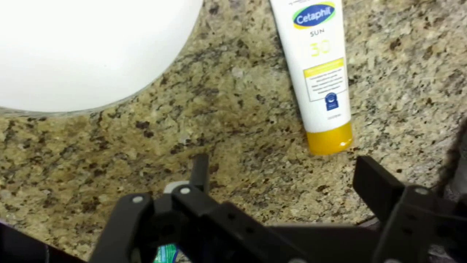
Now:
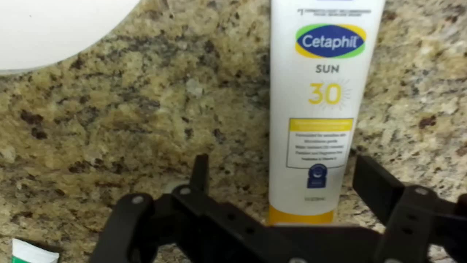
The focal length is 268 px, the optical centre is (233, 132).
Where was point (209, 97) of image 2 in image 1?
[248, 75]
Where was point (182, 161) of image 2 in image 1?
[241, 124]
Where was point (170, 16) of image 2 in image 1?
[213, 33]
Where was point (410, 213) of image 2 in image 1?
on the gripper
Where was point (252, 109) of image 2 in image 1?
[277, 74]
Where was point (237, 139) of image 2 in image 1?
[273, 97]
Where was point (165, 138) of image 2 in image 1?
[227, 111]
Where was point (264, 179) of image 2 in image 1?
[298, 119]
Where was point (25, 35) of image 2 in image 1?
[129, 74]
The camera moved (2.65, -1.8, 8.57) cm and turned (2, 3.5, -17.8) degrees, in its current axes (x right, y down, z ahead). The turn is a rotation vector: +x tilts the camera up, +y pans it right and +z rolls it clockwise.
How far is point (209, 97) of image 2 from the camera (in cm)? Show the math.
In image 1: (248, 75)
Lens distortion: small
With the camera's turn undone = (248, 75) rotated by (-2, -3.5, 17.8) degrees = (247, 89)
Parallax in x = 247 − 209 = 38 px
Pixels from centre = 247 − 233 = 14 px
Depth = (focal length × move right − pixels from centre × move ahead) / parallax = (268 × 2.65 − 14 × 8.57) / 38 = (710.2 − 119.98) / 38 = 590.22 / 38 = 15.5 cm
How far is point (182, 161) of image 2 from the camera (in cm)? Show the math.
In image 1: (241, 124)
Lens distortion: small
With the camera's turn undone = (241, 124) rotated by (-2, -3.5, 17.8) degrees = (226, 134)
Parallax in x = 226 − 182 = 44 px
Pixels from centre = 226 − 233 = -7 px
Depth = (focal length × move right − pixels from centre × move ahead) / parallax = (268 × 2.65 − (-7) × 8.57) / 44 = (710.2 − (-59.99)) / 44 = 770.19 / 44 = 17.5 cm
